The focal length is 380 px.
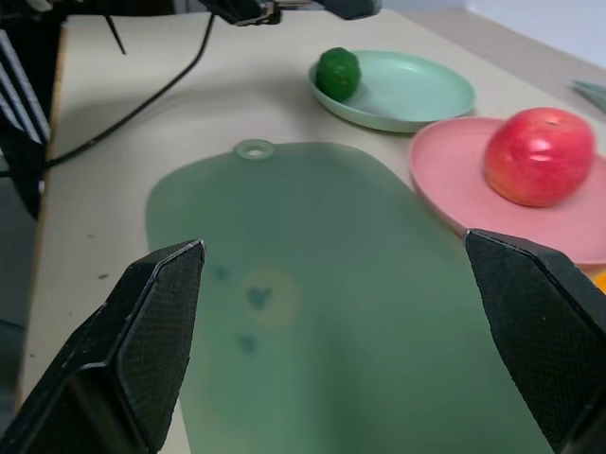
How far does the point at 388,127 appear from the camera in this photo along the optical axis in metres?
0.384

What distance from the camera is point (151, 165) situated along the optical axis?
33.0cm

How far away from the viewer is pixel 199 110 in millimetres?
403

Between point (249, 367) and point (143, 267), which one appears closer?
point (143, 267)

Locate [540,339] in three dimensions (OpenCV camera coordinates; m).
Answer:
(0.046, 0.021, 0.070)

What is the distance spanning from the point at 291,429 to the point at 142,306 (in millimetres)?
148

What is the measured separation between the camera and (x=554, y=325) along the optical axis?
6.7cm

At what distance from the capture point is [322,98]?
41.1 centimetres

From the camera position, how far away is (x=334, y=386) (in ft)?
0.657

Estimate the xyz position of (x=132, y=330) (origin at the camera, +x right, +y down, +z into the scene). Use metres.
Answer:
(-0.027, 0.017, 0.061)

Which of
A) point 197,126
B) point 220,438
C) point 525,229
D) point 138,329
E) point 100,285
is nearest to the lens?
point 138,329

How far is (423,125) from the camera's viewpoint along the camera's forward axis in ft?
1.244

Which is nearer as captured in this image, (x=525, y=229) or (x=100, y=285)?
(x=100, y=285)

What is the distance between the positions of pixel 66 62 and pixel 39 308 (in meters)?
0.375

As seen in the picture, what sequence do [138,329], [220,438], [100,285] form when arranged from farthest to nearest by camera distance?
[100,285]
[220,438]
[138,329]

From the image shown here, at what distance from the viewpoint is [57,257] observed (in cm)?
25.3

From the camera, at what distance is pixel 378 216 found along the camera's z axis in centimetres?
30.1

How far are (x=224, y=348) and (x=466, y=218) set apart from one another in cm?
21.3

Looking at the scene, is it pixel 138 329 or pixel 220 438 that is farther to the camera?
pixel 220 438

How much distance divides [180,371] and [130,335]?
0.025 m

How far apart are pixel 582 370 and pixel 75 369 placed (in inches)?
3.15

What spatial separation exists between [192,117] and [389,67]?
0.914ft

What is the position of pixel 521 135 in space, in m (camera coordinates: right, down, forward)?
(0.178, -0.072, 0.296)
